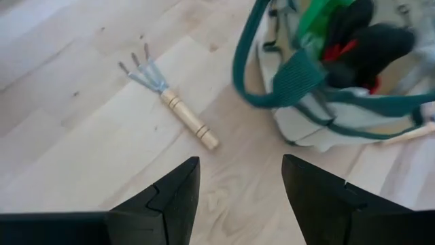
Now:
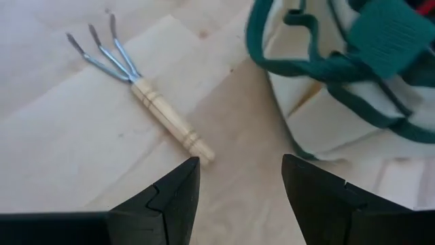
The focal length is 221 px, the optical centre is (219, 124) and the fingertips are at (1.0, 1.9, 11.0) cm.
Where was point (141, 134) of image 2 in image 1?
[168, 128]
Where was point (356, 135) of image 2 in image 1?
[312, 129]
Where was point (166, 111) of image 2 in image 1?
[185, 112]
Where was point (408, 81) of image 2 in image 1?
[326, 99]
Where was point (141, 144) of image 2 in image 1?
[168, 135]
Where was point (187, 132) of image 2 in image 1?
[200, 127]
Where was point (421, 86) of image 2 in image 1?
[333, 102]
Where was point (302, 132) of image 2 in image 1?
[285, 124]
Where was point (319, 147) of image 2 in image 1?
[294, 136]
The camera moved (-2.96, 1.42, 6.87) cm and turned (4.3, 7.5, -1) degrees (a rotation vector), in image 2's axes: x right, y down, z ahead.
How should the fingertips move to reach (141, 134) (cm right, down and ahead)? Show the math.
Match in image 1: (168, 128)
Lens distortion: small
Corrected for the turn = (168, 128) rotated by (-4.3, -7.5, 1) degrees = (136, 144)
Parallax in y = 144 - 134 = 10 px
Pixels from centre = 144 - 124 = 20 px
Depth = (focal length * move down - pixels from centre * move ahead) / parallax = (221 * 1.42 - 20 * 6.87) / 10 = (313.82 - 137.4) / 10 = 176.42 / 10 = 17.6 cm
Right of the camera = (x - centre x) * depth / focal length = (141 - 219) * 17.6 / 221 = -6.2 cm
Down from the camera = (y - centre y) * depth / focal length = (134 - 124) * 17.6 / 221 = 0.8 cm
Offset = (right, down, depth) - fingertips = (-6.2, 0.8, 17.6) - (1.0, 1.9, 11.0) = (-7.2, -1.1, 6.6) cm
Would closing now pinch that exact spot? no
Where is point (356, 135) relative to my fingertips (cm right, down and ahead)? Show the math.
Match in image 1: (312, 129)
Lens distortion: small
Corrected for the turn = (312, 129) rotated by (-4.3, -7.5, 1) degrees = (280, 146)
Parallax in x = 280 - 356 = -76 px
Pixels from centre = 280 - 219 = 61 px
Depth = (focal length * move right - pixels from centre * move ahead) / parallax = (221 * (-2.96) - 61 * 6.87) / (-76) = (-654.16 - 419.07) / (-76) = -1073.23 / (-76) = 14.1 cm
Right of the camera ~ 8.9 cm
Down from the camera ~ 0.7 cm
Offset = (right, down, depth) - fingertips = (8.9, 0.7, 14.1) - (1.0, 1.9, 11.0) = (7.9, -1.2, 3.1) cm
Would closing now pinch that exact spot? no
